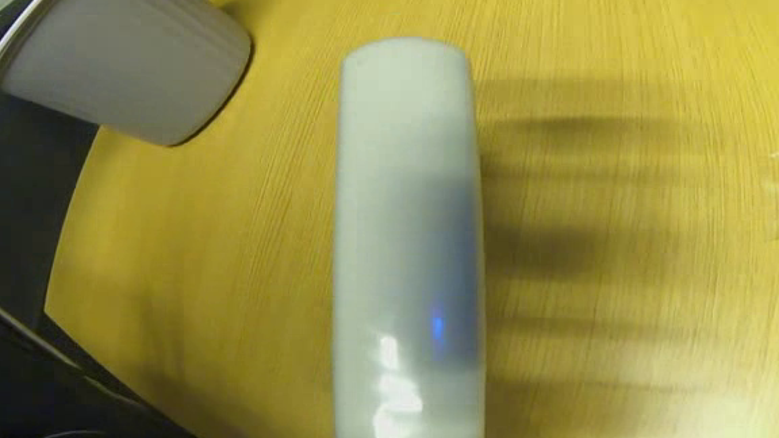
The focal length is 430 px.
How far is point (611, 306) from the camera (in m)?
0.21
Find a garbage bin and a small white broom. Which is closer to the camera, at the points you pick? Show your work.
Garbage bin: at (122, 47), depth ≈ 25.0 cm
Small white broom: at (407, 276), depth ≈ 9.3 cm
Depths: 9.3 < 25.0
Answer: small white broom
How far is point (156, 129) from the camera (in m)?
0.37
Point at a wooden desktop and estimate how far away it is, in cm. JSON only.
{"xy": [685, 250], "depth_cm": 19.7}
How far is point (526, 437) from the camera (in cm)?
22.0
